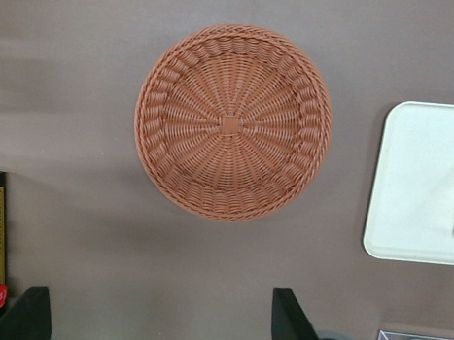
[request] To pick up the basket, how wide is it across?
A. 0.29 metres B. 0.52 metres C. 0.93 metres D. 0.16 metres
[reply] A.
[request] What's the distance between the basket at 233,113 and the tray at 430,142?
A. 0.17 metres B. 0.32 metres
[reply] B.
